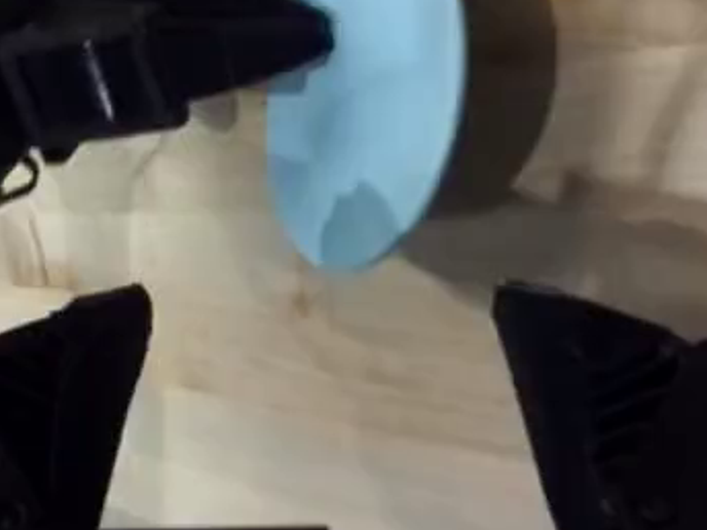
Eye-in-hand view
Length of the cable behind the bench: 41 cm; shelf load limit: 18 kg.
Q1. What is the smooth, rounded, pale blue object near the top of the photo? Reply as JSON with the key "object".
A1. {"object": "plate"}

Q2. Compared to the spot at pixel <541, 508>, how much farther from the lens is the spot at pixel <192, 426>? I need it in cm.
A2. 11.5 centimeters.

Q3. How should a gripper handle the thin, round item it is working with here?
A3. Pinch it gently but firmly by the rim and keep it steady so it doesn't slip or hit the table.

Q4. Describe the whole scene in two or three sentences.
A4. A light blue, plate-like disc is tilted above a pale wooden surface, with a black mechanical part touching it from the upper left. Dark gripper fingers reach in from the left and right edges. Shadows fall across the wood, and the image is slightly blurry.

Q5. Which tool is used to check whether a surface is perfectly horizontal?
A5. A spirit level

Q6. Is the camera more than 10 centimeters away from the light blue plate at <368, 87>? Reply YES or NO.
A6. YES.

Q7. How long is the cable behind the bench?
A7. 41 cm

